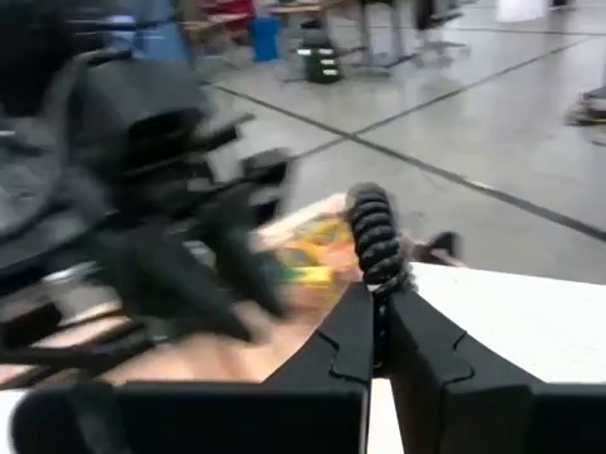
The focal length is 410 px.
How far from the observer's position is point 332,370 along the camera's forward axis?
0.061 metres

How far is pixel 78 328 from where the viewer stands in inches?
29.29

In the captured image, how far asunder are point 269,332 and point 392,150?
2.818m

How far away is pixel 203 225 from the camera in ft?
0.762

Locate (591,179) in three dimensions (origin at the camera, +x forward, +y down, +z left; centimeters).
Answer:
(229.6, -28.3, -171.8)

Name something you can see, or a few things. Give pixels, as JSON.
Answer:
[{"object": "black ring", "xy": [373, 242]}]

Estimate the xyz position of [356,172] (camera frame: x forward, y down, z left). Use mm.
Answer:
(3053, -409, -406)

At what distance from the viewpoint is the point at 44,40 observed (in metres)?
0.207

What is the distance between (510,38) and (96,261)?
611.5cm

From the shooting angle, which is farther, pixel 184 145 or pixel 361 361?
pixel 184 145

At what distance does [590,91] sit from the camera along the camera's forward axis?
3.041 m

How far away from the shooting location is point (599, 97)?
9.534 ft

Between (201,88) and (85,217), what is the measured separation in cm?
8.9

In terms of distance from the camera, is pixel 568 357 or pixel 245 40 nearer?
pixel 568 357

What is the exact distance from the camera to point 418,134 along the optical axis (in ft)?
11.113

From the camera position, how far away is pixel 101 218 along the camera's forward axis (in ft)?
0.702

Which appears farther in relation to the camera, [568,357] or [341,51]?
[341,51]

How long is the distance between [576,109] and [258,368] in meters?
3.448
